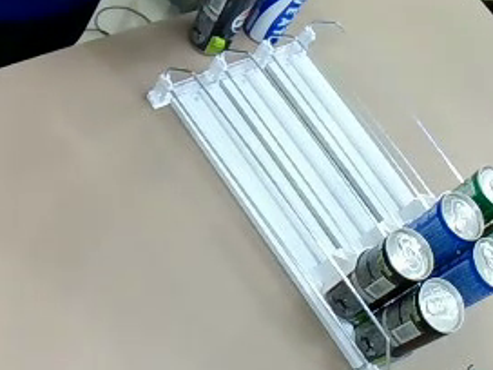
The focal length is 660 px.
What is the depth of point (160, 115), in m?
0.688
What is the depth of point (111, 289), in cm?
58.6
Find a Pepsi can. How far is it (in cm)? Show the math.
Pixel: (452, 225)
Opposite edges: (431, 207), (467, 248)
Size in pixels = sqrt((467 - 431)^2 + (248 - 207)^2) = 55 px
Real size ≈ 5.2 cm
Depth = focal length * real size / size in pixels = 660 * 5.2 / 55 = 62.4 cm
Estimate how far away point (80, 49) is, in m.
0.685
